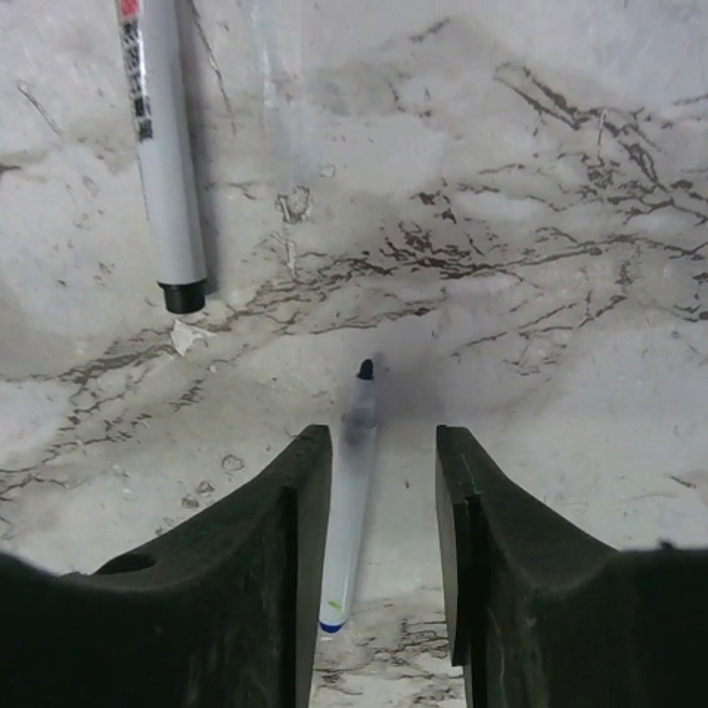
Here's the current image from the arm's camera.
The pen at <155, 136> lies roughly 3.1 inches from the fingertips.
